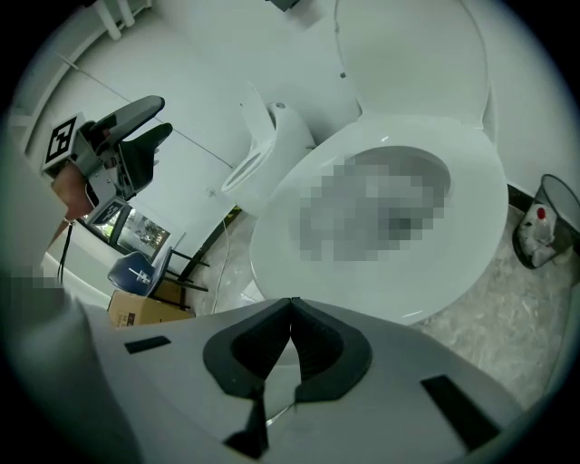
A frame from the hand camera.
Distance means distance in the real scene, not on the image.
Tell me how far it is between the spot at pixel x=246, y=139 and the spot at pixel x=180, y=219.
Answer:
105.6 cm
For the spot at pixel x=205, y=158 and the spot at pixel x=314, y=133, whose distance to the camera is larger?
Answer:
The spot at pixel x=205, y=158
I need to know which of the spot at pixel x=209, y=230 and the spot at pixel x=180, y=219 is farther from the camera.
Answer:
The spot at pixel x=209, y=230
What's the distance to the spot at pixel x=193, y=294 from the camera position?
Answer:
113.3 cm
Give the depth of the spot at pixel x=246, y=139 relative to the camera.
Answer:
119.2 cm
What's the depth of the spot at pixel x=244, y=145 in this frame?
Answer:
121.0 cm
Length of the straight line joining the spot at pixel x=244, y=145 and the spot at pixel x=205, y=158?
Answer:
40.3 cm
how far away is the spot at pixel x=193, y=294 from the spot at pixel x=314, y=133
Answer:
184.0 cm
